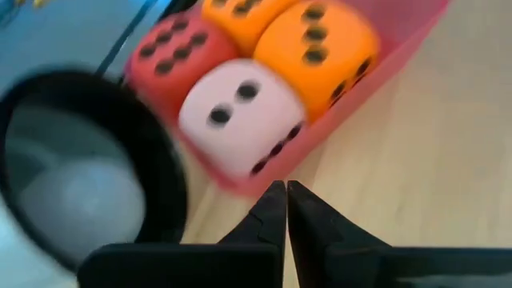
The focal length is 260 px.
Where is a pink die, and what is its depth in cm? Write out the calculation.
Pixel: (236, 116)
Opposite edges: (201, 151), (276, 76)
Apparent span = sqrt((276 - 201)**2 + (151 - 76)**2) = 106 px
Actual span ~ 7.8 cm
Distance = focal length * actual span / apparent span = 260 * 7.8 / 106 = 19.1 cm
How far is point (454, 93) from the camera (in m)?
0.247
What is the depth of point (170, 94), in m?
0.215
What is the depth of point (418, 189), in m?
0.218
